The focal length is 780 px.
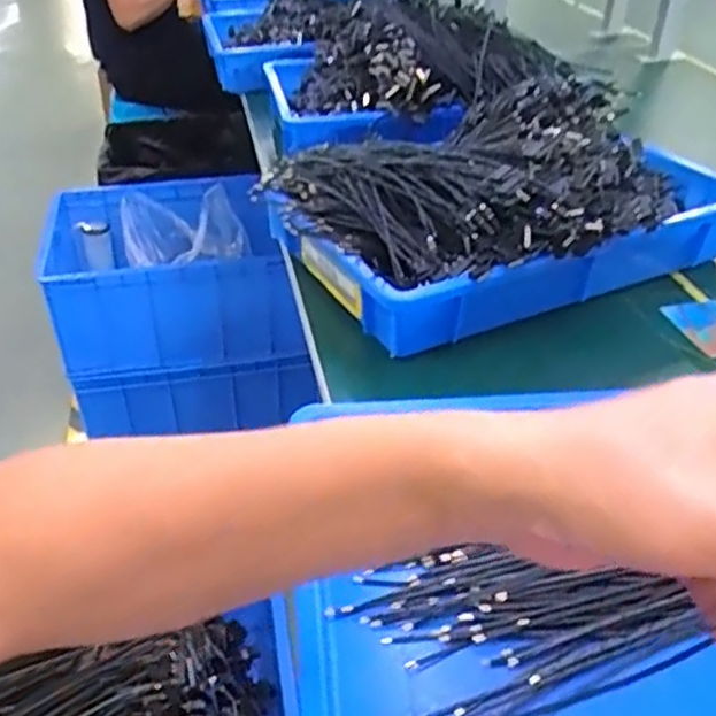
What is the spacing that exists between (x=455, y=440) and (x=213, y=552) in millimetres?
99

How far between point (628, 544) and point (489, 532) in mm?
46

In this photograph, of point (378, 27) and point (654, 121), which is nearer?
point (378, 27)

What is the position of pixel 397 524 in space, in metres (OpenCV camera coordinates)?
(0.014, 0.062, 0.289)

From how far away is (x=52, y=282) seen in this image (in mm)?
1413

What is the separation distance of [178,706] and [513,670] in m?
0.254

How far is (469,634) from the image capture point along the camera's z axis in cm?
47.5

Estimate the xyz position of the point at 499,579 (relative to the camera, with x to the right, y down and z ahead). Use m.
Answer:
(0.090, 0.142, 0.505)

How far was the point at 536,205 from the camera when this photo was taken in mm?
695

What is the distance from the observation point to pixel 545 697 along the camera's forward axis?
0.445 metres

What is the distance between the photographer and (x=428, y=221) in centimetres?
73.2

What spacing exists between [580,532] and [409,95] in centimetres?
86.4

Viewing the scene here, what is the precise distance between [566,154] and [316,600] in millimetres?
464

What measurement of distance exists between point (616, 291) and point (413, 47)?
1.506 ft

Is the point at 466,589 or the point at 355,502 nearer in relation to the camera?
the point at 355,502

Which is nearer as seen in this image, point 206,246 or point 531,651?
point 531,651

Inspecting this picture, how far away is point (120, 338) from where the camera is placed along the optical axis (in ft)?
4.797

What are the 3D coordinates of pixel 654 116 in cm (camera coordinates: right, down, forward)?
(51.7, -42.3, 141.2)

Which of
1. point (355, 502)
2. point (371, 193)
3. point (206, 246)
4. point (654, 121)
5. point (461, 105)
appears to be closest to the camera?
point (355, 502)

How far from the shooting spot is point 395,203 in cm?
77.1

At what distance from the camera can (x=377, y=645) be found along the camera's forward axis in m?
0.471

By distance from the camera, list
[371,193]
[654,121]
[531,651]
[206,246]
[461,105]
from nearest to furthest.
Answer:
[531,651]
[371,193]
[461,105]
[654,121]
[206,246]

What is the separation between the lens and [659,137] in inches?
55.43
